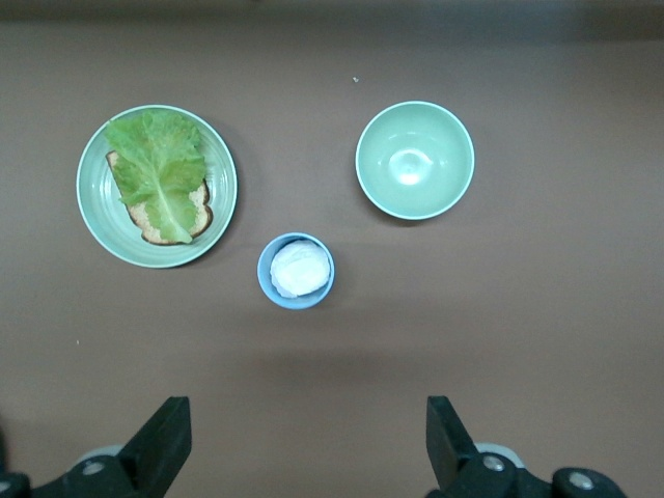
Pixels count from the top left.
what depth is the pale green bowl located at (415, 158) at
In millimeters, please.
It's roughly 499mm from the lens.
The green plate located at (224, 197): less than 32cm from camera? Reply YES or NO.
NO
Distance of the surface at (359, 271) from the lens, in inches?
I'd say 20in.
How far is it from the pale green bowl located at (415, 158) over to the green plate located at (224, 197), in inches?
Looks like 10in.
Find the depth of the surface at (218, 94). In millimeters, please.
514mm, roughly.
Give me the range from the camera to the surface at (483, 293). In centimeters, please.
That's 52cm.
